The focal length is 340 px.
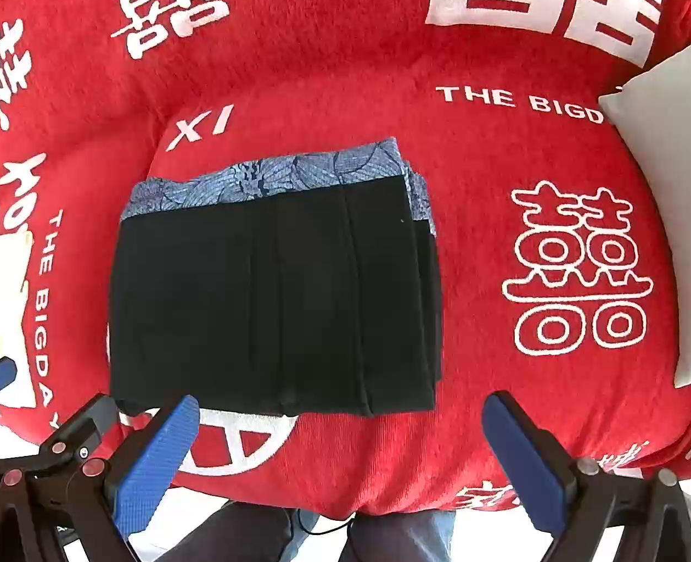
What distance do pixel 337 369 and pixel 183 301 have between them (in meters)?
0.128

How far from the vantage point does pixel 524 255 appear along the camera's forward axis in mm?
270

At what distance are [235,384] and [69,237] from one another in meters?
0.364

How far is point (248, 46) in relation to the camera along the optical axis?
0.297m

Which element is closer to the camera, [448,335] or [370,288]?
[370,288]

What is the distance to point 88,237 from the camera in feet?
1.163

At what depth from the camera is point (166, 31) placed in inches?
9.86

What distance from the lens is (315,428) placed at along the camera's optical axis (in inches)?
10.48

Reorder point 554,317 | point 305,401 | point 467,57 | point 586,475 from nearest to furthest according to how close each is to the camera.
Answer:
1. point 586,475
2. point 305,401
3. point 554,317
4. point 467,57

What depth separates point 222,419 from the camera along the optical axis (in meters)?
0.277

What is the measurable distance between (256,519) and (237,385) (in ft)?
0.882

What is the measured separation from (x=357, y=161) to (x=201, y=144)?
0.240m

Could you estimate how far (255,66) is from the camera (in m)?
0.330

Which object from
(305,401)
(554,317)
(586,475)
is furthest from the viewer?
(554,317)

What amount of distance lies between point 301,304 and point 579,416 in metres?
0.270

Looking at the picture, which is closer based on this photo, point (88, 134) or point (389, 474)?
point (389, 474)

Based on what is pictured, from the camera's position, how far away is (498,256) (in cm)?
27.3

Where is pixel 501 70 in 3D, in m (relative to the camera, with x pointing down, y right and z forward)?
(-0.255, 0.187, 0.316)

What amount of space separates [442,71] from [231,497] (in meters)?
0.537

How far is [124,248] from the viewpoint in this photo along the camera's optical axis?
0.245 m

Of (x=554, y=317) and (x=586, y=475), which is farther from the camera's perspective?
(x=554, y=317)

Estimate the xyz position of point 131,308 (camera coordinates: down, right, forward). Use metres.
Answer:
(0.021, -0.176, 0.237)

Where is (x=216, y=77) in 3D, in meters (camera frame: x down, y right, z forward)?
(-0.251, -0.155, 0.337)
